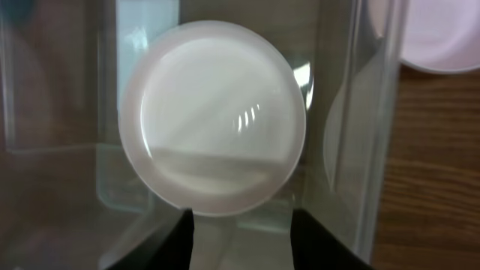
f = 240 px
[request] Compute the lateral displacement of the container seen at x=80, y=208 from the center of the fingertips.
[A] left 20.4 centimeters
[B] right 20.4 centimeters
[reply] A
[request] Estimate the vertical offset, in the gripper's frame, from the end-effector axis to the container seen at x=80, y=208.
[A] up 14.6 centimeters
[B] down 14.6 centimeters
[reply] B
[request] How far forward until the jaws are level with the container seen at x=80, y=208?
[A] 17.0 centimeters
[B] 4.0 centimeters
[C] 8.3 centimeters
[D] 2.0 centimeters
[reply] A
